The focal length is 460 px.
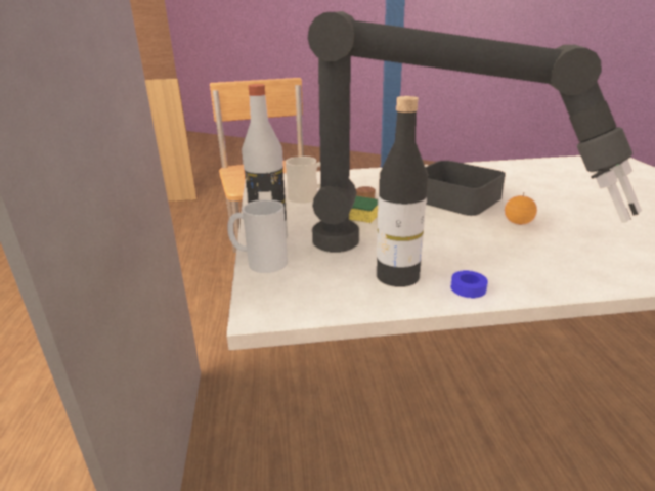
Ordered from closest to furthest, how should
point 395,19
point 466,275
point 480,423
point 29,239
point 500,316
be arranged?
point 29,239, point 500,316, point 466,275, point 480,423, point 395,19

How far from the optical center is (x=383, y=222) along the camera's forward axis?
74.0 cm

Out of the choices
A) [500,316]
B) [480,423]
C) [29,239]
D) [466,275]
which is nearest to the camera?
[29,239]

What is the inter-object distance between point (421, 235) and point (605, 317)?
1.512 meters

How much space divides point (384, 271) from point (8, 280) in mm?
2194

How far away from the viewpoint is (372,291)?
76.9 centimetres

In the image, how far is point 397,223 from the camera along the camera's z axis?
725 millimetres

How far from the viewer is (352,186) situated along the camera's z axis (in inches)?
35.16

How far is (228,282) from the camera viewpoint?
7.126 ft

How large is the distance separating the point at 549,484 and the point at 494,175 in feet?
2.719

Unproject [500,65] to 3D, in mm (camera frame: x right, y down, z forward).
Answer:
(280, -290, 748)

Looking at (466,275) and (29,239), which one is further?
(466,275)

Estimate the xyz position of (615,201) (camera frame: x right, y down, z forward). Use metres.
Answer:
(0.484, -0.075, 0.777)

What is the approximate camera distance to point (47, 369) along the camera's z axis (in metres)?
1.665

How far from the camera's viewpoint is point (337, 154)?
2.696ft

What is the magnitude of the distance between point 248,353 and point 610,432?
1.195 meters

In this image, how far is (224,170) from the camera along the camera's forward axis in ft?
7.244

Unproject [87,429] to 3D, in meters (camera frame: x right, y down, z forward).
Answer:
(-0.369, 0.282, 0.711)

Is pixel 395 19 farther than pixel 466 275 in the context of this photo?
Yes

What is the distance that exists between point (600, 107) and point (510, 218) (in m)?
0.285

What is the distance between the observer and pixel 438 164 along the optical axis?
1192 mm

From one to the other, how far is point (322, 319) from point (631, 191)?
574 mm

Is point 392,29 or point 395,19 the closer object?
point 392,29
